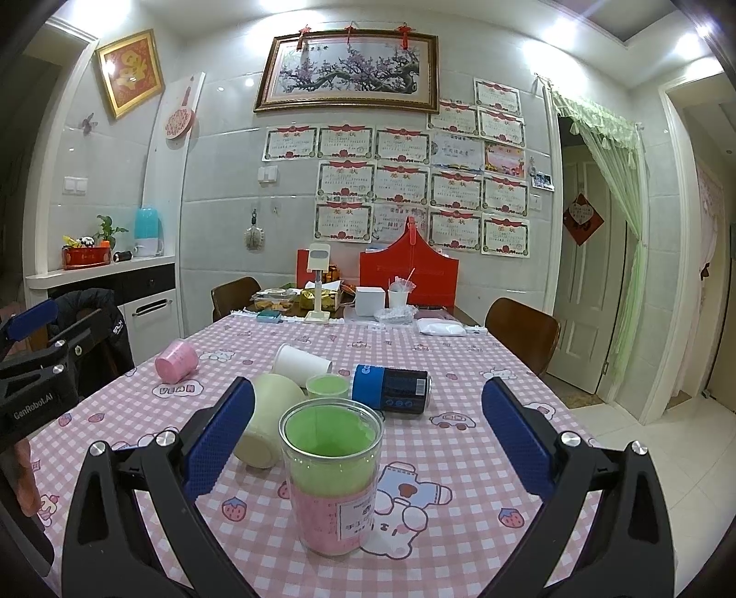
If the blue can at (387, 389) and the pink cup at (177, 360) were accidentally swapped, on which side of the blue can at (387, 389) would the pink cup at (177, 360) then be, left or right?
right
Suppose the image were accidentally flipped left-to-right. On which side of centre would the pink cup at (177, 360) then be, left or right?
right
